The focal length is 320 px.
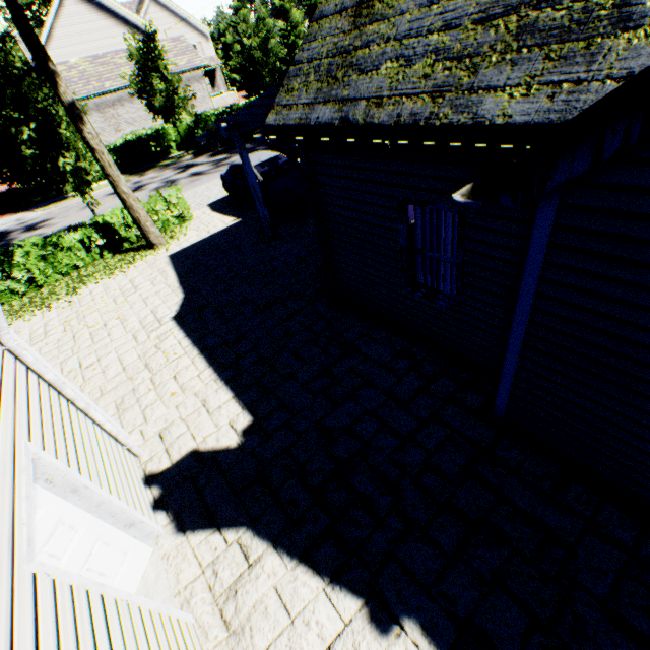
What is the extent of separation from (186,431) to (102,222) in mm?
10425

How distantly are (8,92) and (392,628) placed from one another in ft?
55.0

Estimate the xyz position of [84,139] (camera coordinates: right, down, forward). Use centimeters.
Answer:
(-723, -558, 978)

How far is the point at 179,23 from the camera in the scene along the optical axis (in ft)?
118

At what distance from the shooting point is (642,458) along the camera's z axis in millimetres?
3082

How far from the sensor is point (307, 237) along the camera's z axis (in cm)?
996

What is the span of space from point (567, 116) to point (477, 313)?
2472 millimetres

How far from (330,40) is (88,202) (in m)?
13.5

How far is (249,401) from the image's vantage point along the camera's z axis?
18.3 ft

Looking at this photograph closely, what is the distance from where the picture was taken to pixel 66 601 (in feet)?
7.04

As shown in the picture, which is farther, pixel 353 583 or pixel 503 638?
pixel 353 583

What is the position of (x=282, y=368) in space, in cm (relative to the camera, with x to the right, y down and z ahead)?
(-78, 80, 602)

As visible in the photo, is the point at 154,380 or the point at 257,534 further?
the point at 154,380

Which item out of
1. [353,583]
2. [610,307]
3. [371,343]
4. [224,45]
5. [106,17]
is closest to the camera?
[610,307]

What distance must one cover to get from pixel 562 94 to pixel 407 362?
3870mm

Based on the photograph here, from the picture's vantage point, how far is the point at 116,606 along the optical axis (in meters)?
2.55

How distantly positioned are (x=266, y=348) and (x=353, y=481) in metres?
3.17

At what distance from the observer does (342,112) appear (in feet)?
13.7

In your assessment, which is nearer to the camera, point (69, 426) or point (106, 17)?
point (69, 426)

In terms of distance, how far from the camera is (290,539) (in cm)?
387

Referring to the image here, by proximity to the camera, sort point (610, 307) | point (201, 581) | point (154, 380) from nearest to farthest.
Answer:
point (610, 307), point (201, 581), point (154, 380)

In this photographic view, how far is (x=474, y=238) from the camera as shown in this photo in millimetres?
3852

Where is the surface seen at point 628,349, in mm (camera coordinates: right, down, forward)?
(2467, 202, 2645)
